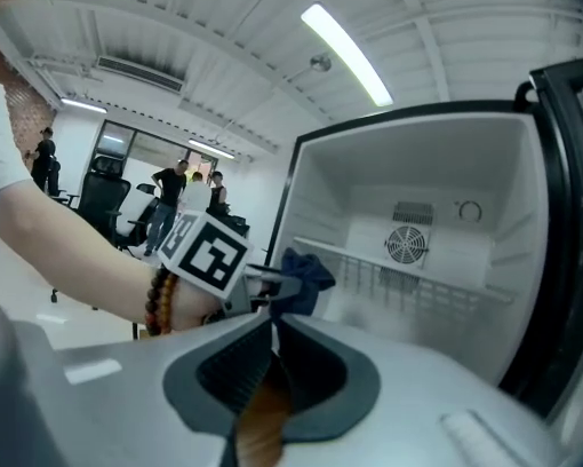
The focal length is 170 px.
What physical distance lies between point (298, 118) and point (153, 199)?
263.1 centimetres

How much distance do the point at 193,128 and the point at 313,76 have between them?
3.307 meters

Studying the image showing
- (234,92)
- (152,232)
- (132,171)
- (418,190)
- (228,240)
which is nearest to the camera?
(228,240)

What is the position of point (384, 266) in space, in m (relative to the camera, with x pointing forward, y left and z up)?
(0.224, -0.129, -0.045)

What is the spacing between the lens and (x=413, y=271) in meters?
0.196

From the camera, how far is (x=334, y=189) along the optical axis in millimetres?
421

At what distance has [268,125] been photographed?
3.067 meters

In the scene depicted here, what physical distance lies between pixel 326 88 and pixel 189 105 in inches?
102.76

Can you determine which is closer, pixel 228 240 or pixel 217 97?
pixel 228 240

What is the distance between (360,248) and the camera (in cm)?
43.0

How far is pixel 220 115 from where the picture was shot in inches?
114.86

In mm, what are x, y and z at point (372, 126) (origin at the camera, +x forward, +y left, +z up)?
(228, -126, 161)

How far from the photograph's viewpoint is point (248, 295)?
177 mm

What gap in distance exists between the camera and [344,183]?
442 mm

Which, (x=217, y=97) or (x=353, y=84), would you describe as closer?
(x=353, y=84)

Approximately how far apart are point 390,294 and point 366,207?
220 millimetres

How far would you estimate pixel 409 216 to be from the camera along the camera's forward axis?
35.3 cm

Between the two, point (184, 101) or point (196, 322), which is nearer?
point (196, 322)

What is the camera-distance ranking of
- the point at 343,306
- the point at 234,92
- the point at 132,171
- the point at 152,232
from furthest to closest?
1. the point at 132,171
2. the point at 152,232
3. the point at 234,92
4. the point at 343,306

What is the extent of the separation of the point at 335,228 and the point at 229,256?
1.115 ft

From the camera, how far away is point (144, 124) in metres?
2.961

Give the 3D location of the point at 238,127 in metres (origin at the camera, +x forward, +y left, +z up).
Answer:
(3.264, 1.114, 2.299)
